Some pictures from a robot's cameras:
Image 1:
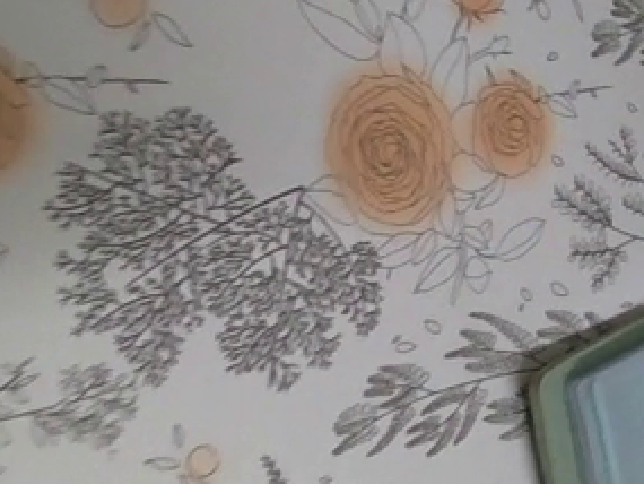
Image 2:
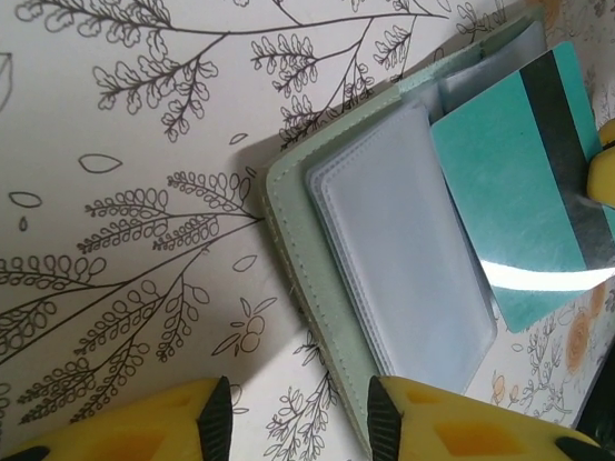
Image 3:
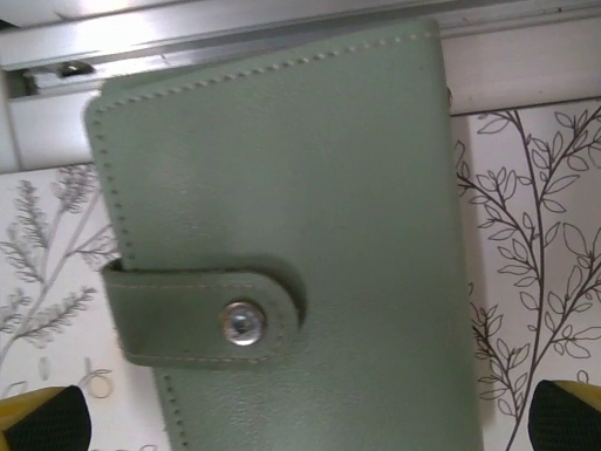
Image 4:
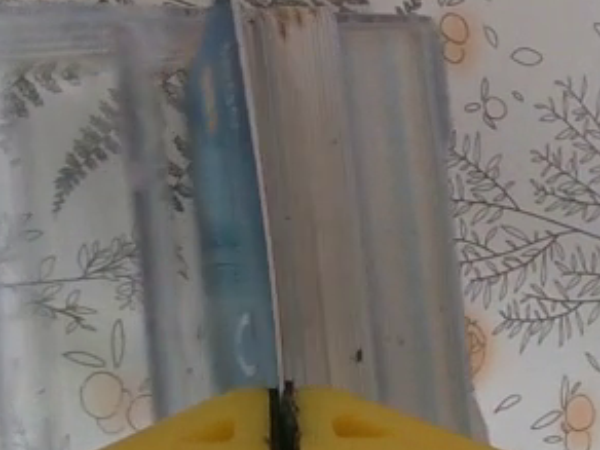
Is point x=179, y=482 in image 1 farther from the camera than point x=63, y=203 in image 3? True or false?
true
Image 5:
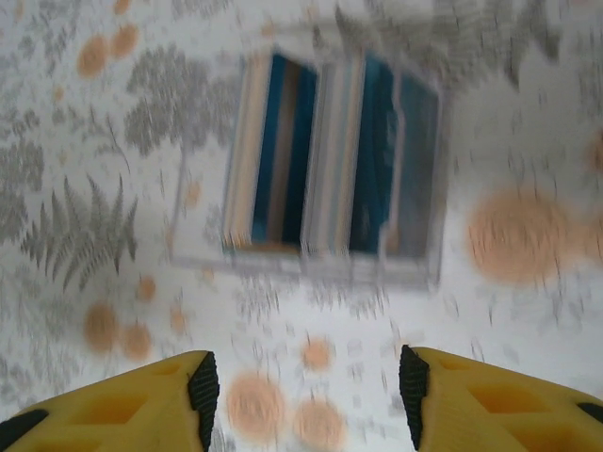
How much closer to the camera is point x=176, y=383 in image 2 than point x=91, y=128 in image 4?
83mm
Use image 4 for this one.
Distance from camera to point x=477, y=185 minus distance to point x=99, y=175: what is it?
42mm
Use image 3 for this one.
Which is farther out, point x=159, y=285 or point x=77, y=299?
point x=77, y=299
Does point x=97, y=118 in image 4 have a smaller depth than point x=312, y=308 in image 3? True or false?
false
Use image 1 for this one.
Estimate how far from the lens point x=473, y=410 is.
238mm
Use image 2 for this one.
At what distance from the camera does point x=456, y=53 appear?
144mm
